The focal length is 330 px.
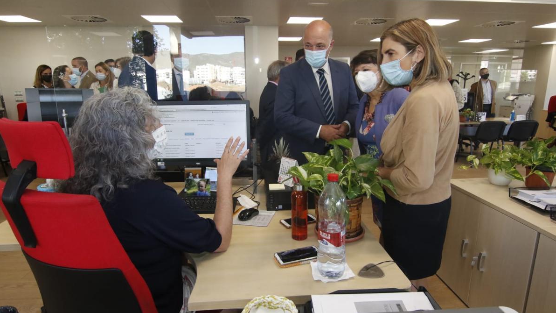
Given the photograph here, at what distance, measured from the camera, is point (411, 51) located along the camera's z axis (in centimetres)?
144

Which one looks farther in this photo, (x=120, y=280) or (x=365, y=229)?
(x=365, y=229)

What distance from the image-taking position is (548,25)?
7489mm

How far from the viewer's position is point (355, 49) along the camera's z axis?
11.6 meters

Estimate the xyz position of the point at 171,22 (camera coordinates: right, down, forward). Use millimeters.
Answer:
(-2331, -2933, 7204)

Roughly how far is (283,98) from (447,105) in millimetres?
1182

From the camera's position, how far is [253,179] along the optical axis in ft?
6.73

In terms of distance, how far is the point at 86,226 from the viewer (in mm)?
897

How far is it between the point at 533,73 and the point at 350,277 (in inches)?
524

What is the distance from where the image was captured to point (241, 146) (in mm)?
1441

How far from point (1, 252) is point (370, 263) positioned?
330 centimetres

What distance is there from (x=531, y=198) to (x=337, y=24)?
6561 millimetres

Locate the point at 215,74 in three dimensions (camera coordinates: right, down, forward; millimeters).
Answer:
(-1134, -1488, 5954)

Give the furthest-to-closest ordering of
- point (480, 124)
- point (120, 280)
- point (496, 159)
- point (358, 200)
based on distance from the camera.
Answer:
point (480, 124)
point (496, 159)
point (358, 200)
point (120, 280)

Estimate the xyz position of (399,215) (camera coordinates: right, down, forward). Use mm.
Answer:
(557, 268, 1509)

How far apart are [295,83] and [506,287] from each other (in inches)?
67.0

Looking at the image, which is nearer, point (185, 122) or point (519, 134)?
point (185, 122)

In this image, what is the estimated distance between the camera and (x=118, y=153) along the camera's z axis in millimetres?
1067

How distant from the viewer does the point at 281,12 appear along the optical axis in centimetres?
623

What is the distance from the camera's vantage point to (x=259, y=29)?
738cm

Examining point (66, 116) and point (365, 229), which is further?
point (66, 116)

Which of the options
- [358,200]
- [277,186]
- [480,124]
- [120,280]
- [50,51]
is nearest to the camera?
[120,280]

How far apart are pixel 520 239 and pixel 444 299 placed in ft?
2.53
